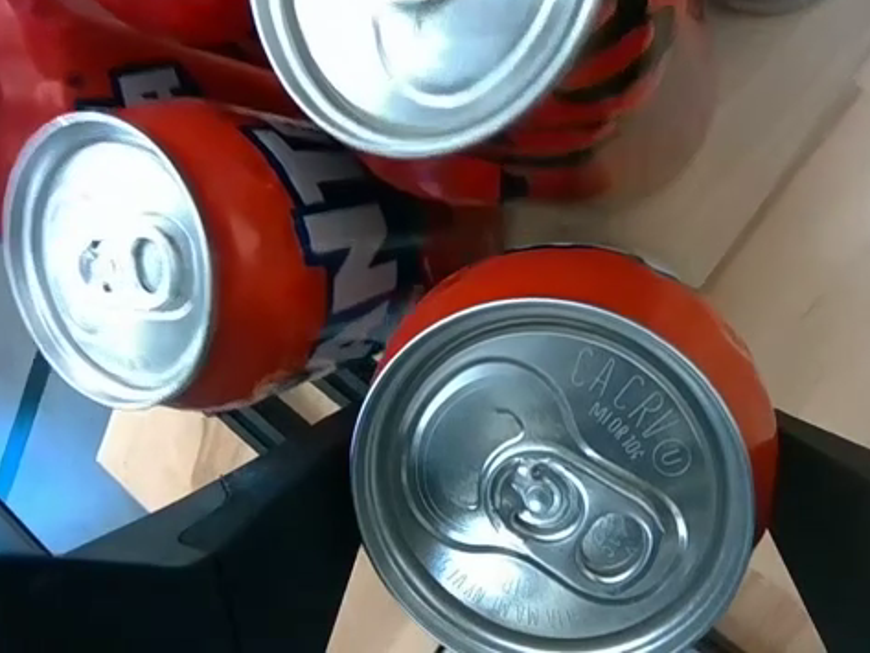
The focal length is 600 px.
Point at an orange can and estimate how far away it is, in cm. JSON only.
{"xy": [223, 263], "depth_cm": 10.2}
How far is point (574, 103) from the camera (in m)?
0.080
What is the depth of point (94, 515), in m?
1.776
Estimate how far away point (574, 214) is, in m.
0.200
